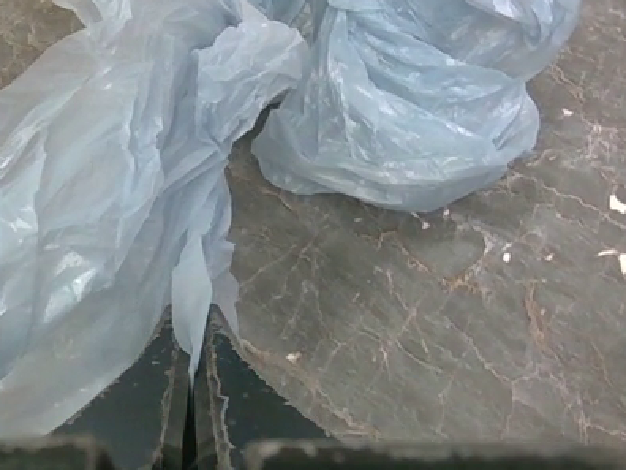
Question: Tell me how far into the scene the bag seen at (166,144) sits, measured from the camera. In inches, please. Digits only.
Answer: 5.9

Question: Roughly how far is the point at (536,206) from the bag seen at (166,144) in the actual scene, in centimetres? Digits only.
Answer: 17.7

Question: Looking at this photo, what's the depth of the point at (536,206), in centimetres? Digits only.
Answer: 28.1

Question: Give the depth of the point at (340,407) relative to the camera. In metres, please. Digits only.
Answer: 0.236

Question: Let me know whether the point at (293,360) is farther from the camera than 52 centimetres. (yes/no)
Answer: no

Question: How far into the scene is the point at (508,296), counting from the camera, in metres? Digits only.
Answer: 0.261

